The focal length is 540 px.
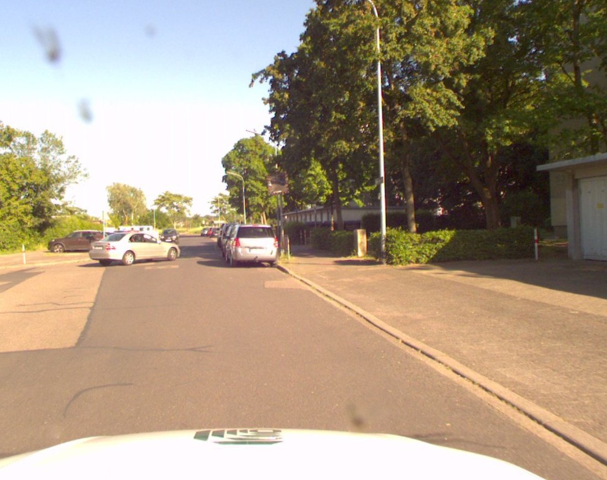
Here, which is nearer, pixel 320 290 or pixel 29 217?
pixel 320 290

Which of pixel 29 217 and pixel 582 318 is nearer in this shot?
pixel 582 318

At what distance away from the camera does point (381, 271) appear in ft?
47.6

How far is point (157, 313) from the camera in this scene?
28.3ft

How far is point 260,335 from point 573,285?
641cm

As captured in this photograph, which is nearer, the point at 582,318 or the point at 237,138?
the point at 582,318

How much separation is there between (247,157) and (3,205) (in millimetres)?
44099

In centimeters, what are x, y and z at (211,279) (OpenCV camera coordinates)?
(-248, 101, 1362)

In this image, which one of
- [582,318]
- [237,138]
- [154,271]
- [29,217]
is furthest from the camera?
[237,138]

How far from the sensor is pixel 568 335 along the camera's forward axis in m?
6.78

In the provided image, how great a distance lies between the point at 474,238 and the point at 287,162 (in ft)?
39.1

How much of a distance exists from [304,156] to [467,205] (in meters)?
37.4

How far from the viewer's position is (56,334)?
275 inches

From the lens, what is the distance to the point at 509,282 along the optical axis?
36.7 ft

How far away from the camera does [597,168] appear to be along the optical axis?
15620mm

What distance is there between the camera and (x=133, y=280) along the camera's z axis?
13634mm

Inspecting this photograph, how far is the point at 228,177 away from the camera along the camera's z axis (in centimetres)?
7676

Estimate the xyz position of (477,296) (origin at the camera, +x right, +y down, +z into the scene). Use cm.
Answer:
(289, 95, 981)

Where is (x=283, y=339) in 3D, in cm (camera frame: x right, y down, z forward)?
(-31, 121, 668)

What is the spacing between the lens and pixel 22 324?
25.9 ft

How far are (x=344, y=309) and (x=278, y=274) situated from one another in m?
6.06

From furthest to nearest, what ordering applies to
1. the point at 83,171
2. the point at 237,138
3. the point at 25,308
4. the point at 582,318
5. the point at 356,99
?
the point at 237,138 > the point at 83,171 > the point at 356,99 > the point at 25,308 > the point at 582,318

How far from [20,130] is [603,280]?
43038 millimetres
